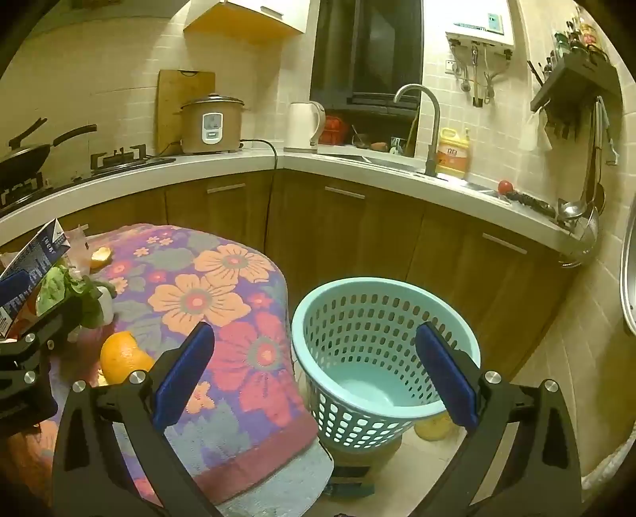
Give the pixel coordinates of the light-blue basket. (x=382, y=350)
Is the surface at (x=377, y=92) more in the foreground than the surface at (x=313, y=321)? no
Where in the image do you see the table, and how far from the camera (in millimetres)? (x=239, y=318), 232mm
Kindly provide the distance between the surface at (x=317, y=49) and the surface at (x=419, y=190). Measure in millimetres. 1395
